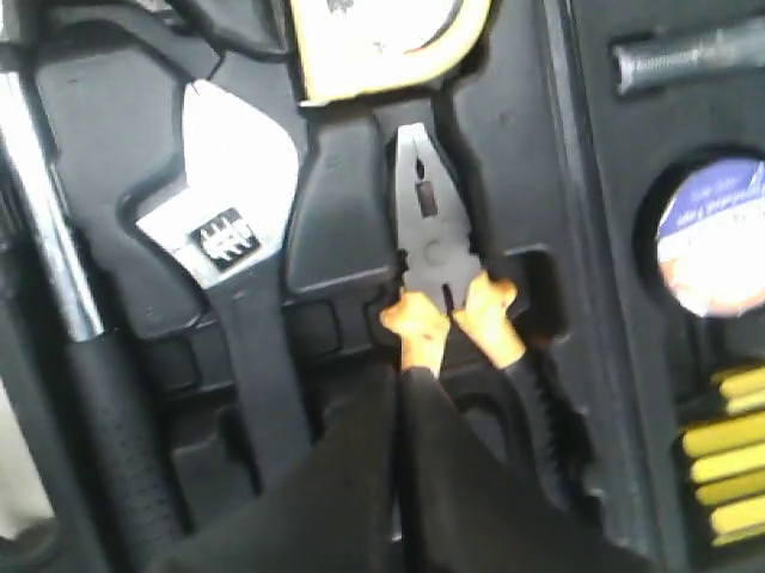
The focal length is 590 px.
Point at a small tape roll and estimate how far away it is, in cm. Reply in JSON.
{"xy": [714, 236], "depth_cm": 20.0}
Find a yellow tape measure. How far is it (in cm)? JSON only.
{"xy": [383, 36], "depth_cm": 16.6}
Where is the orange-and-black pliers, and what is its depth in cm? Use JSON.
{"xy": [427, 239], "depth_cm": 19.2}
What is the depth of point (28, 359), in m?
0.170
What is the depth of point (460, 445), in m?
0.085
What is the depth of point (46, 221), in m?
0.169
